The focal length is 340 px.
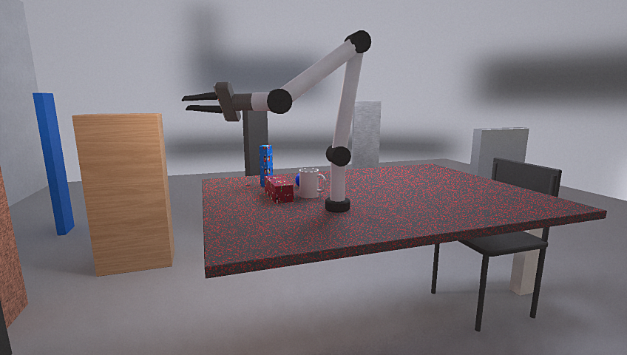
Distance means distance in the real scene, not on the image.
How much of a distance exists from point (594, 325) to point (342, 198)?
1.749 metres

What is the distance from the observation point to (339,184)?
3.800 ft

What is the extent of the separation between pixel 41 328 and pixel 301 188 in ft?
5.540

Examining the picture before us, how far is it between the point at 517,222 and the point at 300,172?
751 millimetres

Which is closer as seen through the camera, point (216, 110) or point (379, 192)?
point (216, 110)

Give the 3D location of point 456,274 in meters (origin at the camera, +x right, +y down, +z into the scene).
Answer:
(1.009, 0.681, 2.417)

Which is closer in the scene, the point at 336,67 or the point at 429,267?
the point at 336,67

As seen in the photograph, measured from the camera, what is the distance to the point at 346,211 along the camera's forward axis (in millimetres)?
1173

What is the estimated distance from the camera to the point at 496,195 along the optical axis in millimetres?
1369

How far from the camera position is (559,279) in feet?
7.693

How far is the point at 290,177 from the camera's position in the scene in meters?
1.708

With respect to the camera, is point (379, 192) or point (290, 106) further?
point (379, 192)

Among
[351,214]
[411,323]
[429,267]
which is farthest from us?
[429,267]

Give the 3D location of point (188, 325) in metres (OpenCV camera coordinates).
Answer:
(-0.685, 0.806, 1.871)

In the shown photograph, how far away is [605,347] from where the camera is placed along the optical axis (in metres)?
1.698

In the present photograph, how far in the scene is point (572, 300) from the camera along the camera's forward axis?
2.093 m

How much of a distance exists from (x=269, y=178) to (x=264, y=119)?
130.7cm

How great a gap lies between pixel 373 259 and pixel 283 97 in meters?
1.985

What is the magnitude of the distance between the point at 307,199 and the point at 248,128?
141.8 centimetres

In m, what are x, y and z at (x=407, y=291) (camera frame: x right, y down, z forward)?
(0.606, 0.730, 2.202)

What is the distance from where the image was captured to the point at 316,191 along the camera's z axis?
4.404 ft

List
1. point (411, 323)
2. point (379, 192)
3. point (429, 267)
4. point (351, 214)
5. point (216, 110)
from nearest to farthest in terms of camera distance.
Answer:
1. point (216, 110)
2. point (351, 214)
3. point (379, 192)
4. point (411, 323)
5. point (429, 267)

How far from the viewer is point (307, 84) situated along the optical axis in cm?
97.4
